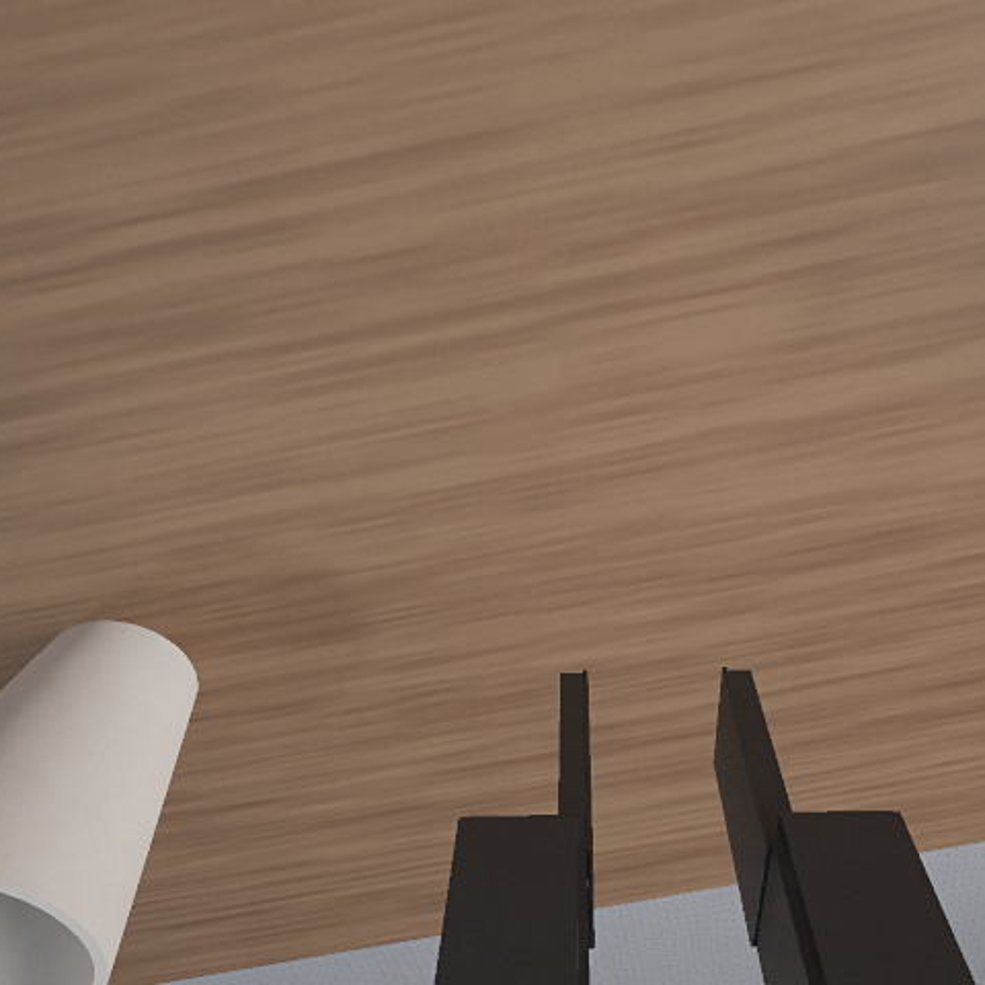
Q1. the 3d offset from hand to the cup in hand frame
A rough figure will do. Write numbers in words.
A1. Left: one hundred thirty-six millimetres, down: sixty-three millimetres, forward: twenty-nine millimetres.

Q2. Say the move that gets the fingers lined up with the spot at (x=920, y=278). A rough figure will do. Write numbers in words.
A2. Right: seventy-nine millimetres, up: thirty-five millimetres.

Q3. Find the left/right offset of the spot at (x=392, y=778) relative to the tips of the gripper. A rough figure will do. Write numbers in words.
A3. Left: seventy-seven millimetres.

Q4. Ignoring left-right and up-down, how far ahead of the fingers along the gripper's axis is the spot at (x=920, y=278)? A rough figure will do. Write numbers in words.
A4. One hundred twenty-one millimetres.

